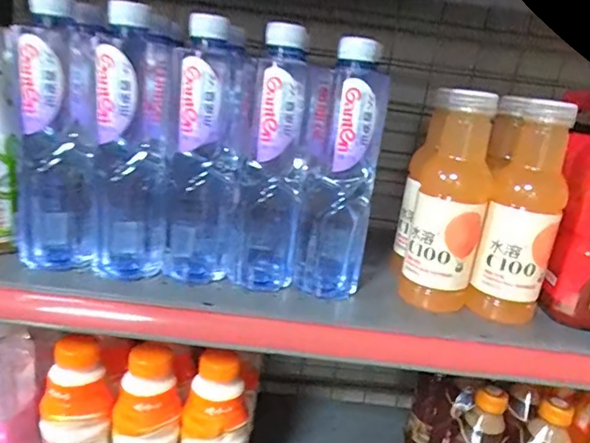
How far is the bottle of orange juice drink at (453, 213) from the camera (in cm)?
45.6
